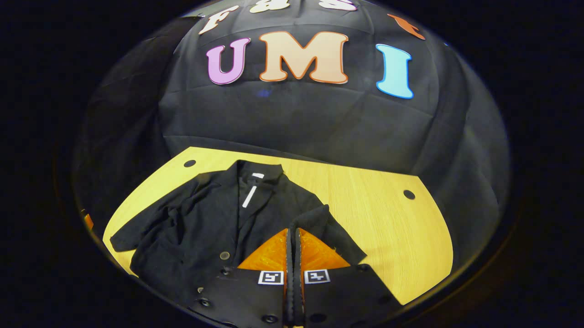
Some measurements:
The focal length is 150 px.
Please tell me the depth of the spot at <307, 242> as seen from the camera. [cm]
11.3 cm
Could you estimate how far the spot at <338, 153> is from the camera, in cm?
60.7 cm
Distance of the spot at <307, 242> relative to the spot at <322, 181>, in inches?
13.3 in
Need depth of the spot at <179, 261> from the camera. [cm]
17.5 cm
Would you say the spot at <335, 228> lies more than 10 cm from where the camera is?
yes
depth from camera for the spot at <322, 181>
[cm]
43.7 cm
